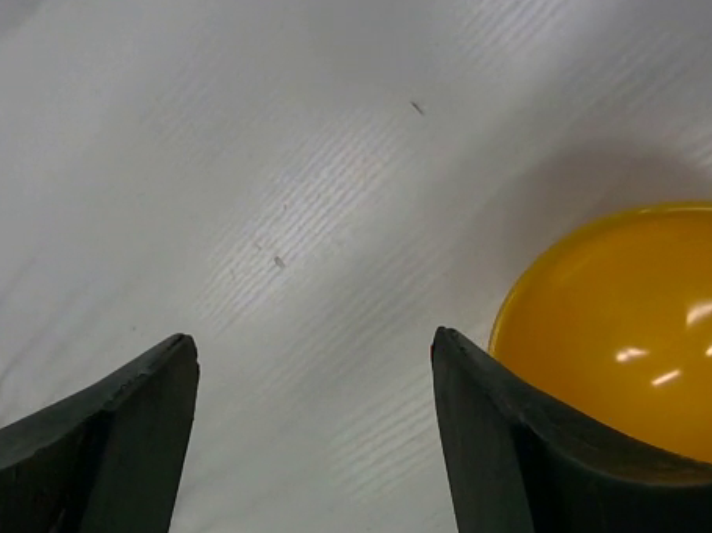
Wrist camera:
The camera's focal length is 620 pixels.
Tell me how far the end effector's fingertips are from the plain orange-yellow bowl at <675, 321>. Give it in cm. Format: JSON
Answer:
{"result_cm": 14.4}
